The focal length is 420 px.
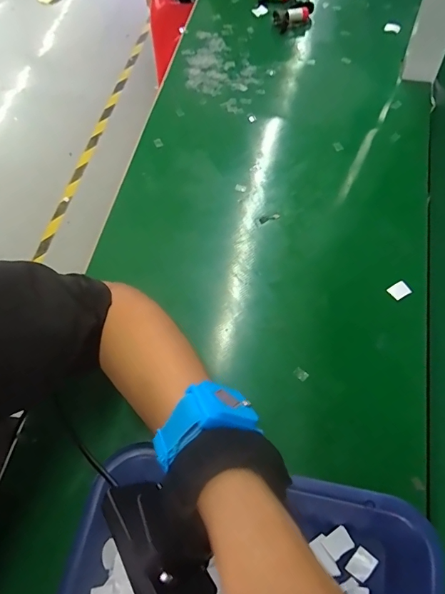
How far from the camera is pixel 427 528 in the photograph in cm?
28.4

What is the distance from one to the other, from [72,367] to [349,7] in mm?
652

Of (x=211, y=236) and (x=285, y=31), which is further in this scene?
(x=285, y=31)

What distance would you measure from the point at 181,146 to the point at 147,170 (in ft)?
0.181

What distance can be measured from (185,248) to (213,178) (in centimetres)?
10.1

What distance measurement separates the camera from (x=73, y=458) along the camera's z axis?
344 mm

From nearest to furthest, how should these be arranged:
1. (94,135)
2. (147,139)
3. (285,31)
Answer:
(147,139) < (285,31) < (94,135)

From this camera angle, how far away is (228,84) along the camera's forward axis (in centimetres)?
55.5

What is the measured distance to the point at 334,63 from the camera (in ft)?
1.860

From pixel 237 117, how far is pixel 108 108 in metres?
1.334

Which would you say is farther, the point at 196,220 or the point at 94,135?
the point at 94,135

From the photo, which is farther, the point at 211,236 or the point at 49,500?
the point at 211,236

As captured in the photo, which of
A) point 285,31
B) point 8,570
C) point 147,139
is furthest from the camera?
point 285,31

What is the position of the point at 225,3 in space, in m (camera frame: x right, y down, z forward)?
(0.005, -0.436, 0.635)

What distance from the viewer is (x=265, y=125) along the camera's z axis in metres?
0.514

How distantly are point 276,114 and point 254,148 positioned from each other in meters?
0.061

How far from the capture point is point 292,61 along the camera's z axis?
0.572 m

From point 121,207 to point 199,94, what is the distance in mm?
197

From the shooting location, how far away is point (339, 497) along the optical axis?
0.971 feet

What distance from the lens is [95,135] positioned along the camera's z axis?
160.5 centimetres

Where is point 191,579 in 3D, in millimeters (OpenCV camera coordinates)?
(-14, 128, 185)

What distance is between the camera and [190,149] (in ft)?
1.645

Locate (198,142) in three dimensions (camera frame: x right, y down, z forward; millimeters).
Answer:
(-29, -185, 507)
